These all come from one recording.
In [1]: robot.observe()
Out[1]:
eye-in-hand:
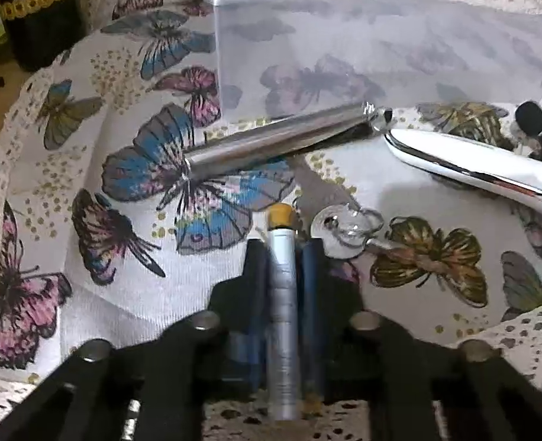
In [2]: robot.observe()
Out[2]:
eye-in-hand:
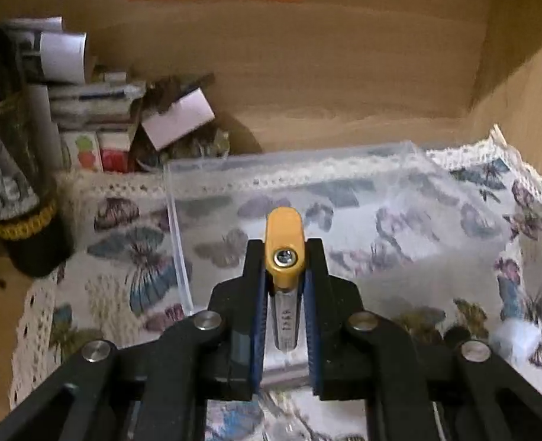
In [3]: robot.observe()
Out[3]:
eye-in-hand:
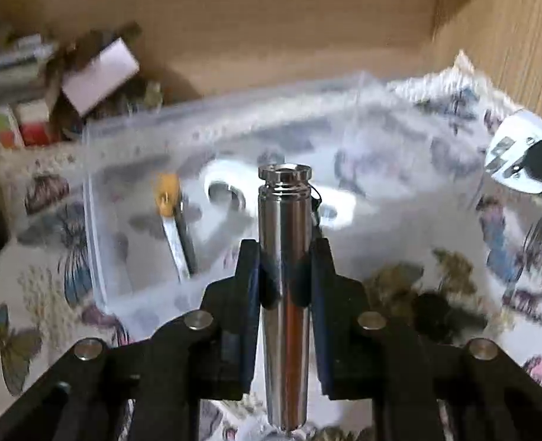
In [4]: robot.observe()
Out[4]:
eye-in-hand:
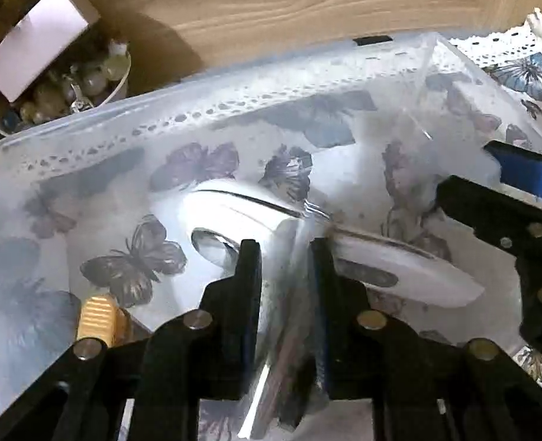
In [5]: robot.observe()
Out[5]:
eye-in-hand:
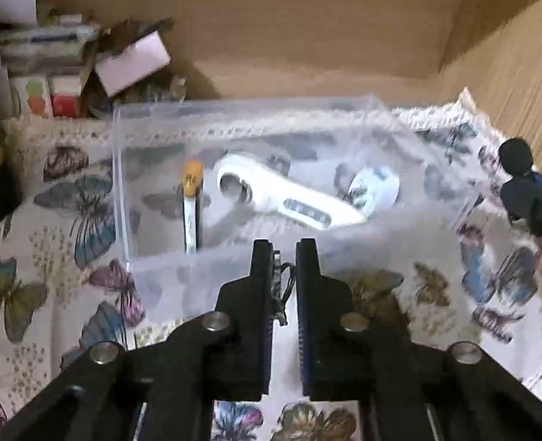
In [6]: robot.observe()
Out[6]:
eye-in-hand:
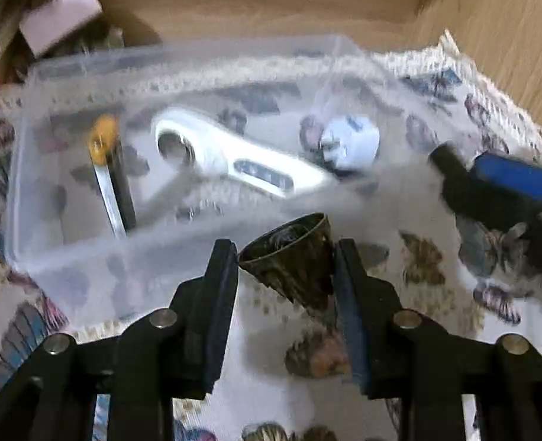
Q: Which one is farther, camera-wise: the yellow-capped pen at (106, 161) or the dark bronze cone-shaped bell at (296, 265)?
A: The yellow-capped pen.
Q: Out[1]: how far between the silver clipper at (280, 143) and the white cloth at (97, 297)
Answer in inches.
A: 4.2 inches.
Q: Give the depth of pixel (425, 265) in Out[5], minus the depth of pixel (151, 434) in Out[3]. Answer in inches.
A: 9.6 inches.
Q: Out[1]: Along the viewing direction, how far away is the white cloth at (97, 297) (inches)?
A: 5.0 inches.
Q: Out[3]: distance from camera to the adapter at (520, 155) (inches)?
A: 5.6 inches.
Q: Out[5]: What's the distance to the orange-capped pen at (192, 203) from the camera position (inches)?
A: 8.6 inches.
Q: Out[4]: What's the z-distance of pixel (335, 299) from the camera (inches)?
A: 3.6 inches.
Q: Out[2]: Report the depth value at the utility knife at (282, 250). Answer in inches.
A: 4.2 inches.
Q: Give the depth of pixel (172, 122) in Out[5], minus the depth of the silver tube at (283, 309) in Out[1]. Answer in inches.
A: 7.5 inches.
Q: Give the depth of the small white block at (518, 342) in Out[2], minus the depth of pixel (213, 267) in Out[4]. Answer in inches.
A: 1.1 inches.
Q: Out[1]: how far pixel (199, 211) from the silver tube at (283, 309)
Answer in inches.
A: 2.7 inches.
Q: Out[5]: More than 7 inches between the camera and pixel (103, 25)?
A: Yes.
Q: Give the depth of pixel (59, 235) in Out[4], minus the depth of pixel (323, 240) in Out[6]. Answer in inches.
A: 2.3 inches.
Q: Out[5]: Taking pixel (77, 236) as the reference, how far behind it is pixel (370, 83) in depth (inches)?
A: 9.5 inches.
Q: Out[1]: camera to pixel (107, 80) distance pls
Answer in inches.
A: 8.2 inches.
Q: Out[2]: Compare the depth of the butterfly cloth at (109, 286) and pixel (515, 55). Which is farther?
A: Pixel (515, 55).
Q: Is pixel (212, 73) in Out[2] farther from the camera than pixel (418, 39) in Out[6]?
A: No.
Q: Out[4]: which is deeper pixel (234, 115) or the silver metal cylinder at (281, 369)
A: Pixel (234, 115).
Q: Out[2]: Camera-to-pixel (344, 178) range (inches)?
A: 16.9 inches.
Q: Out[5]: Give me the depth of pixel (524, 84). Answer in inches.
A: 14.4 inches.
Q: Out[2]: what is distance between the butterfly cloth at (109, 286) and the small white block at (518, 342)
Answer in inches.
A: 12.5 inches.
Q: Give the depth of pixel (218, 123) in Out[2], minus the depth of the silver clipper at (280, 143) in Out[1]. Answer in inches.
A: 10.6 inches.
